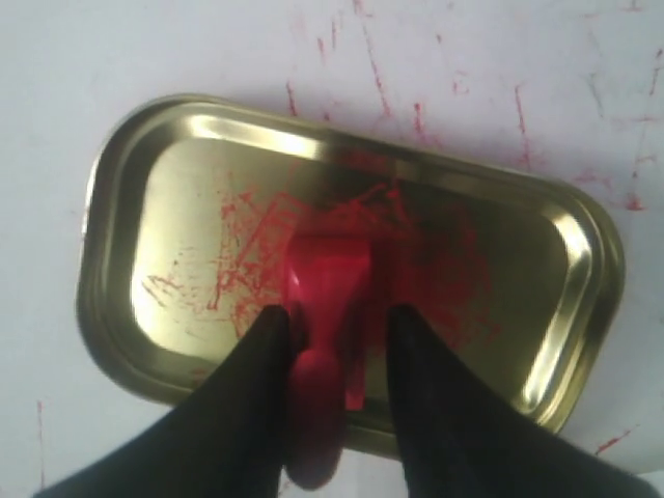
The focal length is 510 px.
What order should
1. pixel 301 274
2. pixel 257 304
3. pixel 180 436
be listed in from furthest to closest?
pixel 257 304 > pixel 301 274 > pixel 180 436

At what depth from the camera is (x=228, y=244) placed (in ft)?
0.455

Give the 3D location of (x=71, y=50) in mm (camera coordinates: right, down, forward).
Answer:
(-66, -45, 131)

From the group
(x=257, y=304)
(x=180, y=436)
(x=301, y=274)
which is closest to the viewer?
(x=180, y=436)

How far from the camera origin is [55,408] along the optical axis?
0.506 ft

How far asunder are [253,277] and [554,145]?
0.280ft

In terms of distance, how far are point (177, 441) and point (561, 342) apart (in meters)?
0.108

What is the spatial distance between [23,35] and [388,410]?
139 mm

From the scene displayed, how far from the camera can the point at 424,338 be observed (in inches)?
3.92

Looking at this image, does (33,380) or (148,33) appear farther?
(33,380)

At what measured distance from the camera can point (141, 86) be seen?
132mm

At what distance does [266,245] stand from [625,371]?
104 millimetres

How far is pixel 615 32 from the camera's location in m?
0.123

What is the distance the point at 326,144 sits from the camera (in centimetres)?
13.0

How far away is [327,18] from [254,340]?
3.11 inches

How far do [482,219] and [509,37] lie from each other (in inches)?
1.76

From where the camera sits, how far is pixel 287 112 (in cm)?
13.1

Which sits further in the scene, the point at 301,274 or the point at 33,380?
the point at 33,380

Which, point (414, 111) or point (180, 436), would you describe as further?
point (414, 111)

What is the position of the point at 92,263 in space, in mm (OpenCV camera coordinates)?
(-65, 10, 142)

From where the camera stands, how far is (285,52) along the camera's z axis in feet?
0.420

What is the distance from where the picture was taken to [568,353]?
0.455 ft

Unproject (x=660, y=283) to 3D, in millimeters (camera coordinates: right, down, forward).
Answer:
(87, 15, 136)
